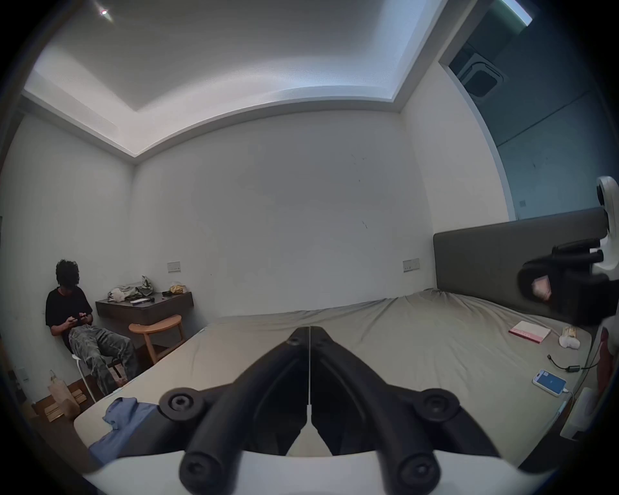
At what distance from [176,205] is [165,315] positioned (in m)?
1.056

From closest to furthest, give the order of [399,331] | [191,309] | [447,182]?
1. [399,331]
2. [447,182]
3. [191,309]

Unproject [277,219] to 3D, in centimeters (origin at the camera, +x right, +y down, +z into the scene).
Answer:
(-26.0, -23.3, 146.1)

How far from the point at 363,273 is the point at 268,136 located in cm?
149.6

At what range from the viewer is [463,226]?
3.486 ft

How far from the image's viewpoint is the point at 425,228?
145.0 centimetres

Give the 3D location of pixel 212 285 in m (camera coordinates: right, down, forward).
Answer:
(-0.858, 0.326, 1.454)

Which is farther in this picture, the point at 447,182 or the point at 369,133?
the point at 369,133

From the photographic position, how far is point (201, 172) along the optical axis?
1.477 m

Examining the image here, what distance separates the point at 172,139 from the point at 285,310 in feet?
6.937

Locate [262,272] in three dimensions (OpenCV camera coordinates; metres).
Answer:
(-0.381, 0.200, 1.452)

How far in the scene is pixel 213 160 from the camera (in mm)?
1478

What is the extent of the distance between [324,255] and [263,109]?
1475mm

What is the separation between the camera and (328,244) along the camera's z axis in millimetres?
1455

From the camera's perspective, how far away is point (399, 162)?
1.469 meters

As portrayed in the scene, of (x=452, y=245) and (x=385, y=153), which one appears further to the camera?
(x=385, y=153)

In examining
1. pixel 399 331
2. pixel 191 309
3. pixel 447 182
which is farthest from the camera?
pixel 191 309

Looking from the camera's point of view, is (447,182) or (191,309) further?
(191,309)

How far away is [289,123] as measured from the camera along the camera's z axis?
148.2 centimetres

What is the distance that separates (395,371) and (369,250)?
103.1 centimetres

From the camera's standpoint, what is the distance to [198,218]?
4.812 feet

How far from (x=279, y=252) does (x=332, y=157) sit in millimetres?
946

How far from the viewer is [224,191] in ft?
4.823
